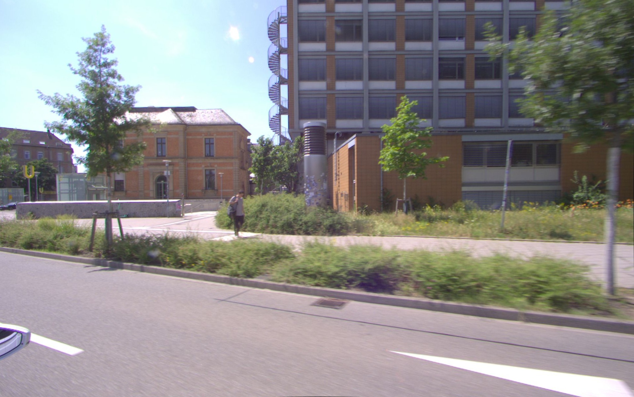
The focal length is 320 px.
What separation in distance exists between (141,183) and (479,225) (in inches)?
1700

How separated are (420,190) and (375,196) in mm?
2700

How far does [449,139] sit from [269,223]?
1257 cm

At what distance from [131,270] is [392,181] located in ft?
50.5

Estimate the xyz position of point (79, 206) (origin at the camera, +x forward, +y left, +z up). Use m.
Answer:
(26.21, 19.28, -0.13)

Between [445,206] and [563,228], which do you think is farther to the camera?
[445,206]

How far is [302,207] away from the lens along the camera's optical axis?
13.5m

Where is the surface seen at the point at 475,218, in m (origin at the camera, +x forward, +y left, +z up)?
(12.58, -6.11, -0.53)

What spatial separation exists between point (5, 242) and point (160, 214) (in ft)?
43.8

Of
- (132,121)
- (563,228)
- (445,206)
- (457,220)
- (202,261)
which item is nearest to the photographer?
(202,261)

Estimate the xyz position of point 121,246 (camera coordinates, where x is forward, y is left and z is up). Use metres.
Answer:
(8.37, 5.06, -1.03)

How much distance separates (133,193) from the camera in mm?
43876

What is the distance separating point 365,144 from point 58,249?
15.5m

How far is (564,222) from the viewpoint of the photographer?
11.3 meters

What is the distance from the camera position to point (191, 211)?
104 feet

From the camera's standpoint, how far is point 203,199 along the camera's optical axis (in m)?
43.6

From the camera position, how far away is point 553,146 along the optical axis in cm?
1950

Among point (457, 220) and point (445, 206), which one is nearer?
point (457, 220)

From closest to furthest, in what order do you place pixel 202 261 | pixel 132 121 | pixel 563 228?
pixel 202 261 < pixel 132 121 < pixel 563 228

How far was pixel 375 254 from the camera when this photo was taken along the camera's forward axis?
19.3ft

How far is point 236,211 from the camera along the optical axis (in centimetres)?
1216

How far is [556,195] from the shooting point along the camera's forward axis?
63.5 feet
